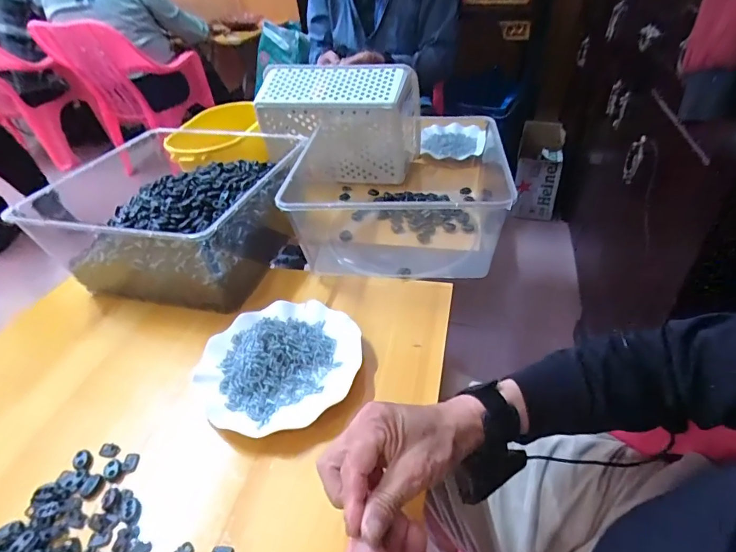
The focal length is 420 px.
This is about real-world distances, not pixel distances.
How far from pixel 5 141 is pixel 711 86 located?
2014 millimetres

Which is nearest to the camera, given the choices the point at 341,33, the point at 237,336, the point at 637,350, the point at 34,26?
the point at 637,350

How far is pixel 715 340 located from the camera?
344 millimetres

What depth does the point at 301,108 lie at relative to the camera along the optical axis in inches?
29.55

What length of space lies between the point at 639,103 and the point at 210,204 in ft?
3.323

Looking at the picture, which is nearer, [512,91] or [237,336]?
[237,336]

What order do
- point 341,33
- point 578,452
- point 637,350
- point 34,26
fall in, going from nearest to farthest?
point 637,350
point 578,452
point 341,33
point 34,26

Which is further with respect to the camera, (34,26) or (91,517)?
(34,26)

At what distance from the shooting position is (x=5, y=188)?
1678mm

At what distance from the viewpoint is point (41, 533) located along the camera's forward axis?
1.286 feet

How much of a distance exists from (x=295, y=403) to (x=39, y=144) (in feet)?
8.505

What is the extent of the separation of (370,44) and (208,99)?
3.370 feet

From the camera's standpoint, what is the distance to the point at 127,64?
1821 mm

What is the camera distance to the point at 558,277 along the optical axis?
149.4 cm

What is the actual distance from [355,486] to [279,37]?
173.9 centimetres

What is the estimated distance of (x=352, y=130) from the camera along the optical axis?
761 millimetres

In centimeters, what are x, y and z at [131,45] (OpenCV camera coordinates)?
(-94.1, -92.4, 176.4)

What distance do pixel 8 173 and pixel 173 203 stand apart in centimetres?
146.8

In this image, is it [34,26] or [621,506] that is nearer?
[621,506]

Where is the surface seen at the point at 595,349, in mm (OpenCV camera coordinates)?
(215, 69, 380)

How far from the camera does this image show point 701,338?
1.149ft

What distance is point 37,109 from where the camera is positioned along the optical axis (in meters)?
2.212

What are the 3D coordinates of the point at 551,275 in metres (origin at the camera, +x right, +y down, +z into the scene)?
(0.678, -0.001, 1.496)
